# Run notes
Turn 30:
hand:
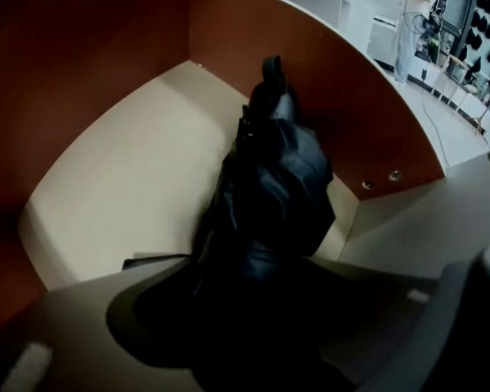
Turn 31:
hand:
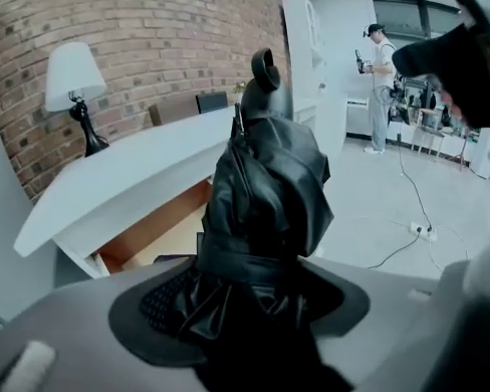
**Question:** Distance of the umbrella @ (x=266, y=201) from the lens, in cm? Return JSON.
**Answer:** {"estimate_cm": 7.7}

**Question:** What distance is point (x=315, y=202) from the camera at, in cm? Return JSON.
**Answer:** {"estimate_cm": 8.3}

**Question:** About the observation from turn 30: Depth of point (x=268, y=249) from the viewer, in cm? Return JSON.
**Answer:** {"estimate_cm": 8.4}

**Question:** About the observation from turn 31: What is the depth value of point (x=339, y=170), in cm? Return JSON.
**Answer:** {"estimate_cm": 150.4}

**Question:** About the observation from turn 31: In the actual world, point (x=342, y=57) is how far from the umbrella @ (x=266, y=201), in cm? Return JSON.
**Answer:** {"estimate_cm": 310.6}

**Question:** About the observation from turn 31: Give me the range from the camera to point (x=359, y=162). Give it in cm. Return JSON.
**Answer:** {"estimate_cm": 162.1}

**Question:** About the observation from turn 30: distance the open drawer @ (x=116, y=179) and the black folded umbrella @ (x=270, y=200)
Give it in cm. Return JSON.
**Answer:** {"estimate_cm": 12.8}

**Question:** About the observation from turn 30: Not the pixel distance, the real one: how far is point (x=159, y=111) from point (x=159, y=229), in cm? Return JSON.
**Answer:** {"estimate_cm": 11.2}

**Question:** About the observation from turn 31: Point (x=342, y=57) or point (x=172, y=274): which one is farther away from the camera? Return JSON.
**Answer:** {"estimate": "point (x=342, y=57)"}

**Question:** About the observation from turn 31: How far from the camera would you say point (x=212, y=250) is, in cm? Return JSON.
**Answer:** {"estimate_cm": 9.5}

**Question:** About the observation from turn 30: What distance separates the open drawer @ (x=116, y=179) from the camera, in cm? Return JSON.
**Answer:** {"estimate_cm": 10.6}

